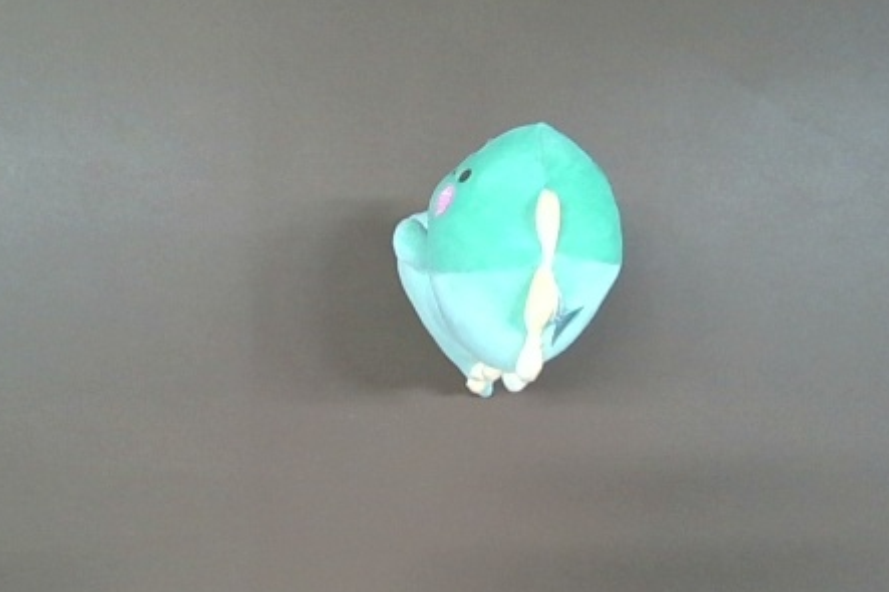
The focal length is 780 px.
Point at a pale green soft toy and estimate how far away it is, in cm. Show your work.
Pixel: (512, 255)
Endpoints: (442, 181), (582, 329)
Size in the image = sqrt((582 - 442)**2 + (329 - 181)**2) = 204 px
Real size ~ 10.7 cm
Distance = focal length * real size / size in the image = 780 * 10.7 / 204 = 40.9 cm
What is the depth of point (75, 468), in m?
0.56
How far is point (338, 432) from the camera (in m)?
0.57
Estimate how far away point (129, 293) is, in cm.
54.8
